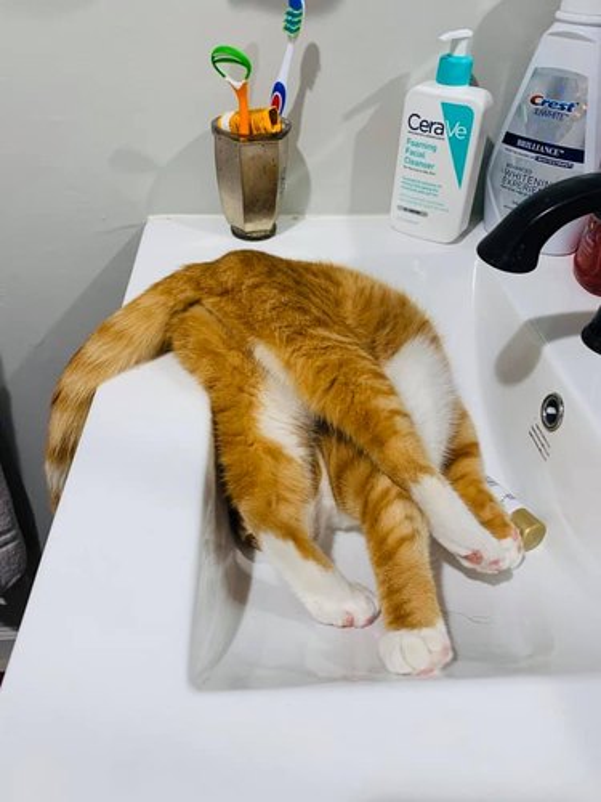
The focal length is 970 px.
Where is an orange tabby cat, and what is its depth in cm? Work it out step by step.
Location: (316, 430)
Opposite edges: (159, 283), (496, 571)
Size in the image = √((496 − 159)² + (571 − 283)²) = 443 px
Actual size ≈ 32.1 cm
Distance from the camera = focal length × actual size / size in the image = 970 × 32.1 / 443 = 70.3 cm
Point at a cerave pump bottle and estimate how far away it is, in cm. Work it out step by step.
Location: (441, 148)
Opposite edges: (425, 238), (462, 29)
Size in the image = √((462 − 425)² + (238 − 29)²) = 212 px
Actual size ≈ 17.2 cm
Distance from the camera = focal length × actual size / size in the image = 970 × 17.2 / 212 = 78.7 cm
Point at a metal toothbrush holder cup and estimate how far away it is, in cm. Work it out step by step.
Location: (250, 178)
Opposite edges: (250, 135), (252, 238)
Size in the image = √((252 − 250)² + (238 − 135)²) = 103 px
Actual size ≈ 8.4 cm
Distance from the camera = focal length × actual size / size in the image = 970 × 8.4 / 103 = 79.1 cm
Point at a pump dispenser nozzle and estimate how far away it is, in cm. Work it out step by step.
Location: (455, 58)
Opposite edges: (451, 85), (462, 28)
Size in the image = √((462 − 451)² + (85 − 28)²) = 58 px
Actual size ≈ 4.6 cm
Distance from the camera = focal length × actual size / size in the image = 970 × 4.6 / 58 = 76.9 cm
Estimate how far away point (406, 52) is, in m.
0.791
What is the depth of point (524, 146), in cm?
77.6
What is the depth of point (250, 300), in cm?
70.9
